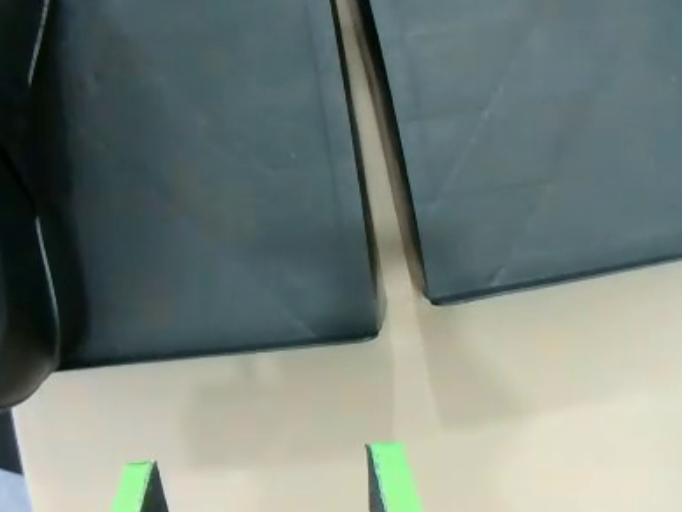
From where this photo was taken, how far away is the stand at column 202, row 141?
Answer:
10.0 in
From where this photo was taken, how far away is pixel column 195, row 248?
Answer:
10.2 in
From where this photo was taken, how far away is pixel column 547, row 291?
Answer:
12.5 in
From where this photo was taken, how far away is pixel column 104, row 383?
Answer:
13.1 in
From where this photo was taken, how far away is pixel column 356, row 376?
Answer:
12.7 in
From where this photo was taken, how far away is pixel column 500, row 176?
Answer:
10.0 in
